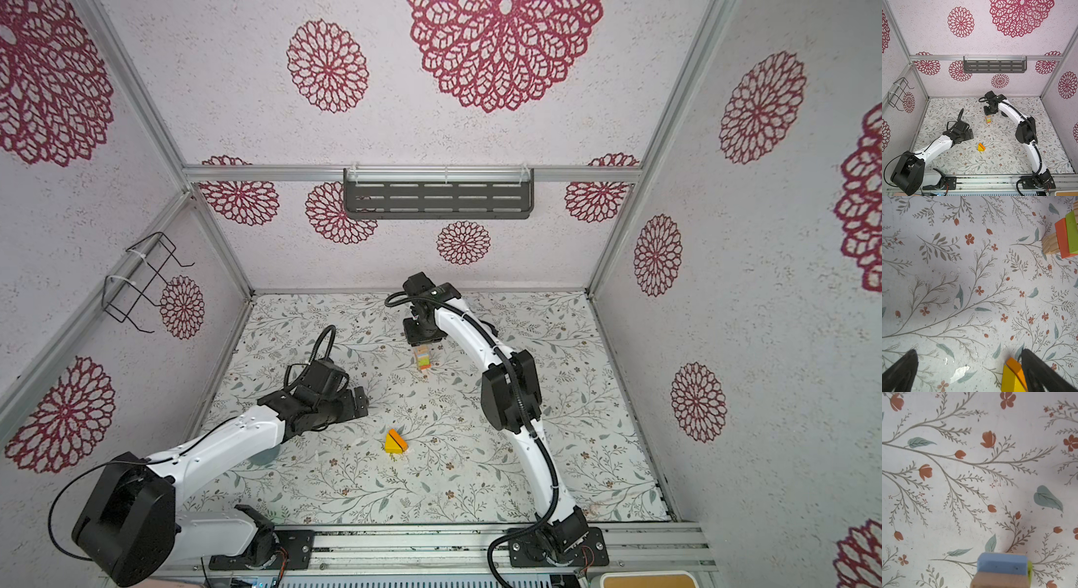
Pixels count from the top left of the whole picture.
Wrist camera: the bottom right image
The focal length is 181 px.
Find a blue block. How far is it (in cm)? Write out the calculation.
Position in the image: (1001, 564)
Edges: (977, 561), (1027, 566)
Apparent size = √((1027 - 977)² + (566 - 561)²) = 50 px
Real size ≈ 2.9 cm
Depth = focal length × real size / apparent size = 181 × 2.9 / 50 = 10.5 cm
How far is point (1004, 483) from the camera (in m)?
0.184
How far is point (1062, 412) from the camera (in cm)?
17.2
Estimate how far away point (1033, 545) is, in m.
0.186
